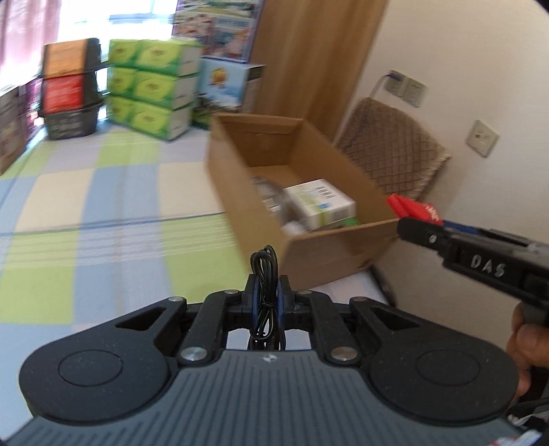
Operator: Next, the distance between the checked bench near (103, 206) and the box near (329, 245). Use centimetres. Roughly is fine. Reply in plain English.
Robot: Looks like 38 cm.
Operator: Depth of the box near (329, 245) from the viewer? Use centimetres. Roughly is fine. Reply in plain English.
Robot: 30 cm.
Operator: Is the checked bench near (103, 206) nearer to the camera than pixel (282, 141), or the other way round? Reply in plain English.
Robot: The checked bench near (103, 206).
